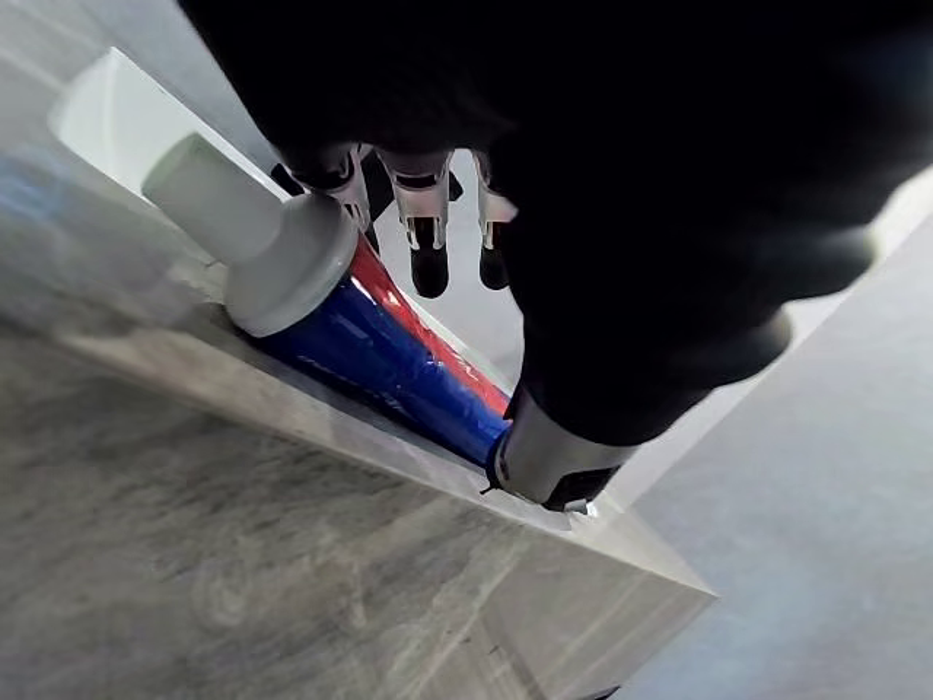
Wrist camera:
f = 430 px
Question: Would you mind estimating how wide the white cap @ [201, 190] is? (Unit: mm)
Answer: 17 mm

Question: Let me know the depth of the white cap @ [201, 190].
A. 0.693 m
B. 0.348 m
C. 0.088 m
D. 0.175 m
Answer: C

